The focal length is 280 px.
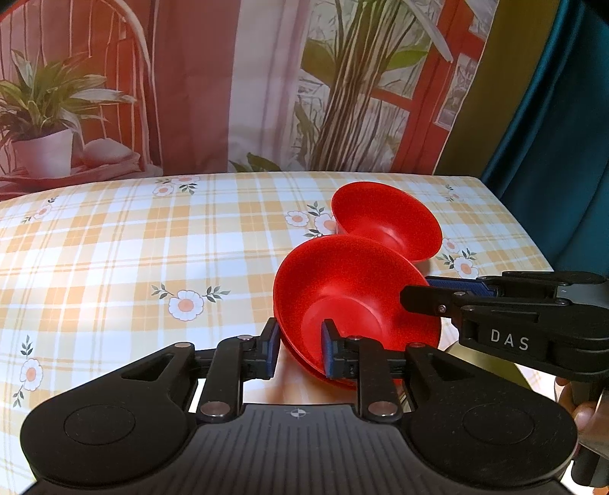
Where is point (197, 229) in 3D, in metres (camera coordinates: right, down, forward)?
(-0.096, -0.025, 0.262)

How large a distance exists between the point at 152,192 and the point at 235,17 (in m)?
0.229

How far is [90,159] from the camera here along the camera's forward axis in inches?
12.80

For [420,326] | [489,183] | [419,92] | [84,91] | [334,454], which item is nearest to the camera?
[334,454]

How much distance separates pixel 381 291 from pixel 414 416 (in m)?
0.151

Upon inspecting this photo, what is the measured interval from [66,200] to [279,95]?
0.305 metres

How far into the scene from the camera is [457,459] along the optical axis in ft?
0.123

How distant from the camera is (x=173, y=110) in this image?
0.316 metres

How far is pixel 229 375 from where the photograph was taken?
0.242 feet

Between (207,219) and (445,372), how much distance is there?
0.821 feet

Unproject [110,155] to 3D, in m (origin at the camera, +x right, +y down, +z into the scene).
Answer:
(-0.275, -0.146, 0.335)

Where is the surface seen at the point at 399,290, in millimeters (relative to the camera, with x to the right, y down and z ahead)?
(72, 25, 194)

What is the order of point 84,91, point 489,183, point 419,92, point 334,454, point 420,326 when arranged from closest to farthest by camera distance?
point 334,454 → point 420,326 → point 84,91 → point 419,92 → point 489,183

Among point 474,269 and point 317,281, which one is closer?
point 317,281

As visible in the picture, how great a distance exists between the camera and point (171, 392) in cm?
6.4

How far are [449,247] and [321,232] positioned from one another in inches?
6.03

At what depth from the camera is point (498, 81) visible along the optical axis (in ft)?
1.178

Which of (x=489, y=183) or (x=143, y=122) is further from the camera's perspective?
(x=489, y=183)

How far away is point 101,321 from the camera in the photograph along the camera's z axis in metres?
0.175

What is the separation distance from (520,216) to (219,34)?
1.875 feet

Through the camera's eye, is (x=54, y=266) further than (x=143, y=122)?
No

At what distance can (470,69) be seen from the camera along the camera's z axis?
31.1 centimetres

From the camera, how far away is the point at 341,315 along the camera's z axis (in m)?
0.195
